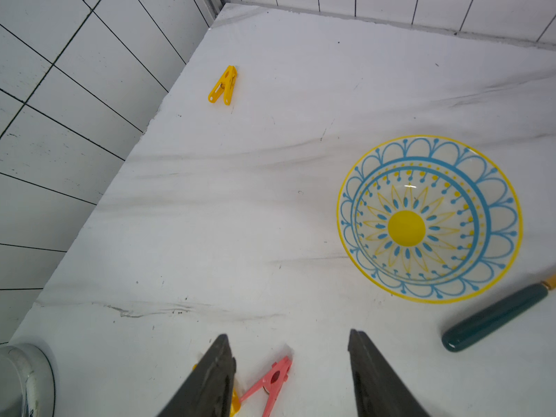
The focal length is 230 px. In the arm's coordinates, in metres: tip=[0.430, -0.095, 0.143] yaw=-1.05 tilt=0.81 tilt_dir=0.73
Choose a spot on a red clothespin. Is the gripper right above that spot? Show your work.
Red clothespin: pixel (272, 381)
Where the gripper would land: (312, 312)
Error right in the image ≈ -0.037 m
Error up in the image ≈ -0.052 m
Image right, in the arm's axes = (cos(yaw), sin(yaw)) = (cos(-1.05), sin(-1.05)) = (0.498, -0.867)
Image up, in the arm's axes = (-sin(yaw), cos(yaw)) = (0.867, 0.498)
Move = error right × image right + error up × image up = -0.037 × (0.498, -0.867) + (-0.052) × (0.867, 0.498) = (-0.064, 0.006) m
Goal = tip + move = (0.430, -0.095) + (-0.064, 0.006) = (0.366, -0.089) m
Distance to move = √((-0.064)² + 0.006²) = 0.064 m
Lined up (within 0.02 m)? 0.064 ≥ 0.02, so no
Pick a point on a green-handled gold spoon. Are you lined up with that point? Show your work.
Green-handled gold spoon: pixel (466, 333)
Where the gripper would land: (312, 312)
Error right in the image ≈ 0.118 m
Error up in the image ≈ -0.012 m
Image right, in the arm's axes = (cos(yaw), sin(yaw)) = (cos(-1.05), sin(-1.05)) = (0.498, -0.867)
Image up, in the arm's axes = (-sin(yaw), cos(yaw)) = (0.867, 0.498)
Move = error right × image right + error up × image up = 0.118 × (0.498, -0.867) + (-0.012) × (0.867, 0.498) = (0.048, -0.108) m
Goal = tip + move = (0.430, -0.095) + (0.048, -0.108) = (0.478, -0.203) m
Distance to move = √(0.048² + (-0.108)²) = 0.118 m
Lined up (within 0.02 m)? 0.118 ≥ 0.02, so no
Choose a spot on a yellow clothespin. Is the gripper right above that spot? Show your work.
Yellow clothespin: pixel (226, 83)
Where the gripper would land: (312, 312)
Error right in the image ≈ -0.103 m
Error up in the image ≈ 0.267 m
Image right, in the arm's axes = (cos(yaw), sin(yaw)) = (cos(-1.05), sin(-1.05)) = (0.498, -0.867)
Image up, in the arm's axes = (-sin(yaw), cos(yaw)) = (0.867, 0.498)
Move = error right × image right + error up × image up = -0.103 × (0.498, -0.867) + 0.267 × (0.867, 0.498) = (0.180, 0.222) m
Goal = tip + move = (0.430, -0.095) + (0.180, 0.222) = (0.610, 0.127) m
Distance to move = √(0.180² + 0.222²) = 0.286 m
Lined up (within 0.02 m)? 0.286 ≥ 0.02, so no
